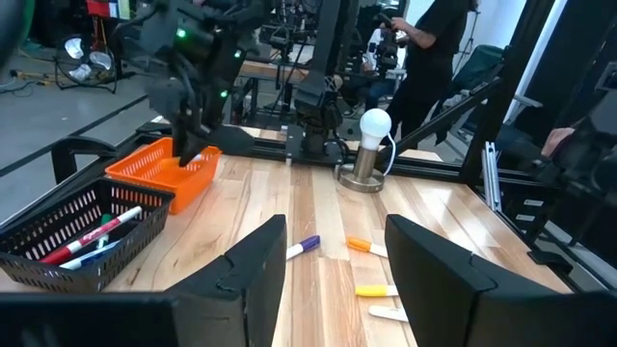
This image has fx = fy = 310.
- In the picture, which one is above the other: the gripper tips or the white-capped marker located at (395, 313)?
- The gripper tips appear above the white-capped marker located at (395, 313) in the picture.
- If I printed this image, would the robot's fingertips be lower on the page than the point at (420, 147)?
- Yes.
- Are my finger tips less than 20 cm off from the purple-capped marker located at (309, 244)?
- No.
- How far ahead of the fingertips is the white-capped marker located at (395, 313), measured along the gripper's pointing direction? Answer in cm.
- Roughly 18.1 cm ahead of the tips.
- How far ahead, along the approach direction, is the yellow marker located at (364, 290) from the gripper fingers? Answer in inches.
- Roughly 8.2 in.
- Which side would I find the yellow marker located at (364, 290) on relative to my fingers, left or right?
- Right, I think.
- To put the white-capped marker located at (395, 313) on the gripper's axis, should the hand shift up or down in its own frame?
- It's down.
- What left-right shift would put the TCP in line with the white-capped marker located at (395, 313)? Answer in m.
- Estimate: 0.085 m right.
